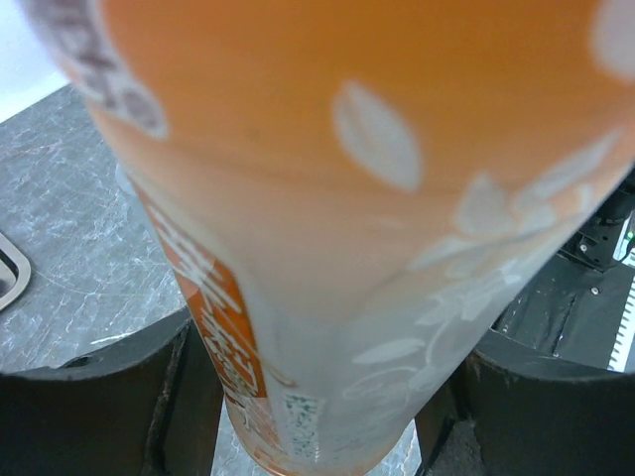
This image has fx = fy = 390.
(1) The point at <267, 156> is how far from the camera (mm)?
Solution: 47 millimeters.
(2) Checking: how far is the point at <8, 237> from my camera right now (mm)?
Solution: 461 millimeters.
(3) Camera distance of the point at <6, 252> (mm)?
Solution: 441 millimeters.
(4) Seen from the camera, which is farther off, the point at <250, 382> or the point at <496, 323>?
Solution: The point at <496, 323>.
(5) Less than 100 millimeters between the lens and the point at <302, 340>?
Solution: Yes.
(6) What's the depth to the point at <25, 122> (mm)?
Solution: 560 millimeters.
